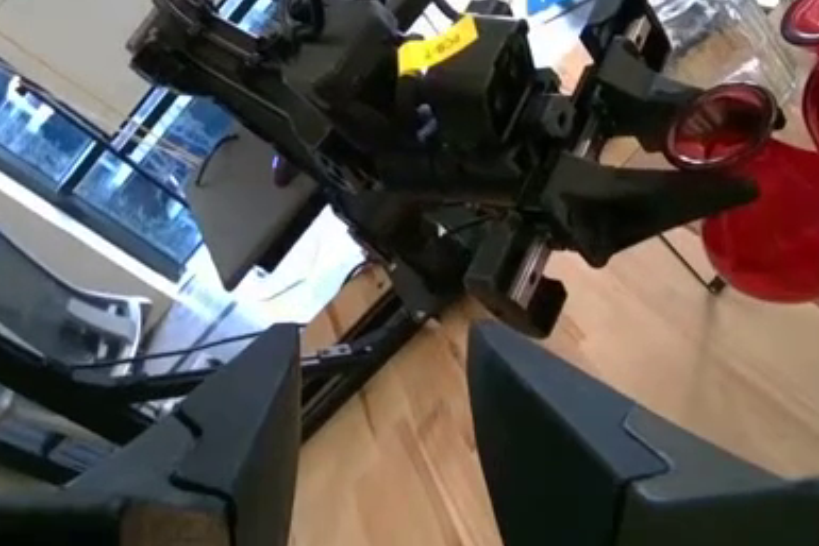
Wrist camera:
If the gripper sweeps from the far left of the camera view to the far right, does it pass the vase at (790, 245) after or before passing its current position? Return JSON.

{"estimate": "after"}

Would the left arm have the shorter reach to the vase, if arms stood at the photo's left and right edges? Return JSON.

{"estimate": "no"}

